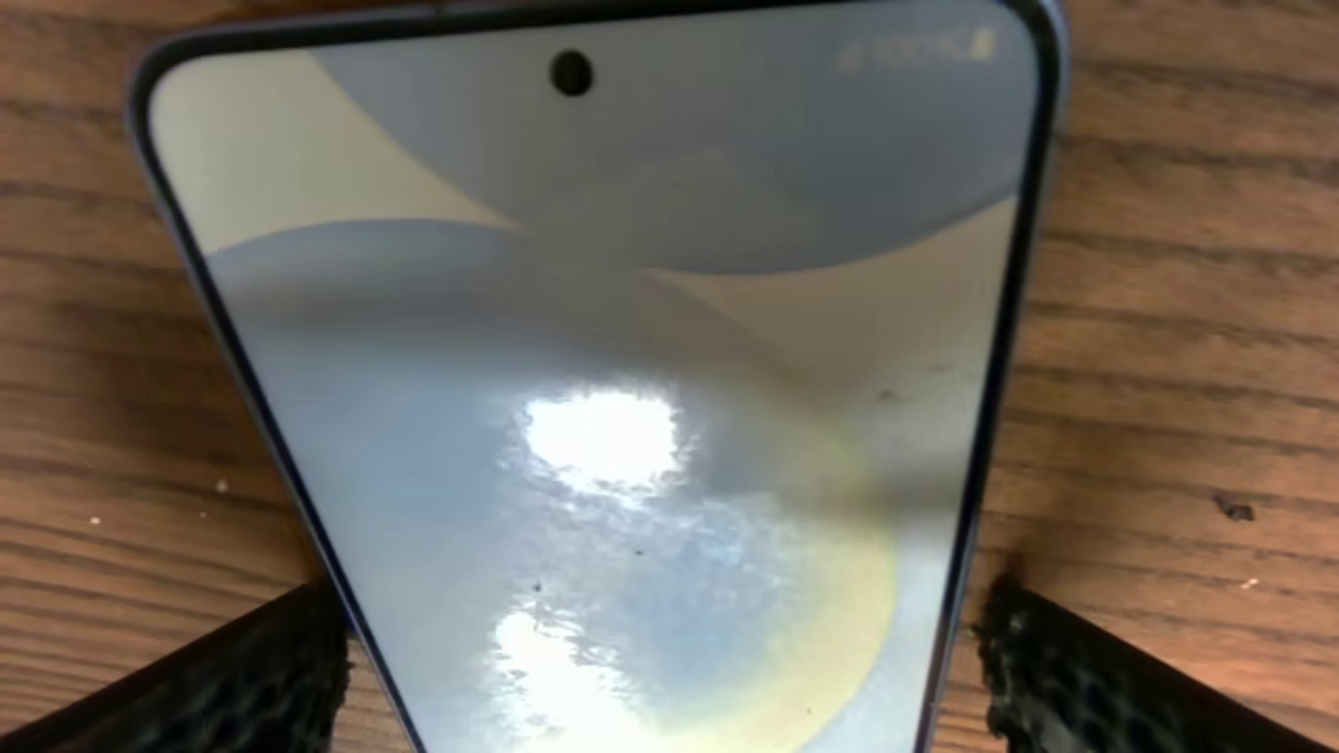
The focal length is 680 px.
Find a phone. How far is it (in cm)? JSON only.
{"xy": [607, 241], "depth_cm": 6.4}
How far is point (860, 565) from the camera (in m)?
0.086
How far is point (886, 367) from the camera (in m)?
0.072
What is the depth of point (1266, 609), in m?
0.094
